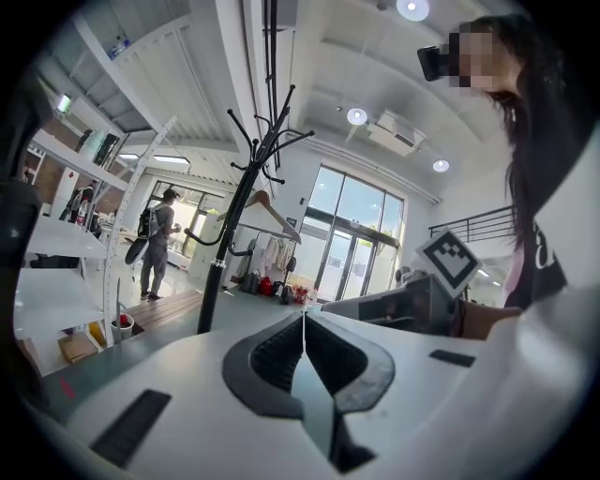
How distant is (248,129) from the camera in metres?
1.488

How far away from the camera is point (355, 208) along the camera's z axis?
14.425ft

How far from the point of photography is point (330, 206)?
4247 millimetres

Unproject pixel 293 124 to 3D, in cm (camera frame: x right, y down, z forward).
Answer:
(-24.5, -363.9, 365.1)

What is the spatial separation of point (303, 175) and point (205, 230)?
3.136 metres

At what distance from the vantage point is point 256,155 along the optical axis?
479 millimetres

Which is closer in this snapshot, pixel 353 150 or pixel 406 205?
pixel 353 150

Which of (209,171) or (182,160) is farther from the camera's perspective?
(209,171)

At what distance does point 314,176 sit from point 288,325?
449.9cm

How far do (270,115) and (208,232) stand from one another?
303.6 centimetres

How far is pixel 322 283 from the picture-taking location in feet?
13.083

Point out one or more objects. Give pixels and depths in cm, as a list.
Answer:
- rack (234,217): 45.1 cm

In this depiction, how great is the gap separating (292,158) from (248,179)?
430.9cm

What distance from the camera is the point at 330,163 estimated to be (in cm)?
425.3

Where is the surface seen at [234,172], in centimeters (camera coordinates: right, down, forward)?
(-165.8, -169.6, 311.7)

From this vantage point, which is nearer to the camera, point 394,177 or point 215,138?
point 215,138

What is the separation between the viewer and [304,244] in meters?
3.986

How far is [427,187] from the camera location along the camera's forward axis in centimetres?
420.4
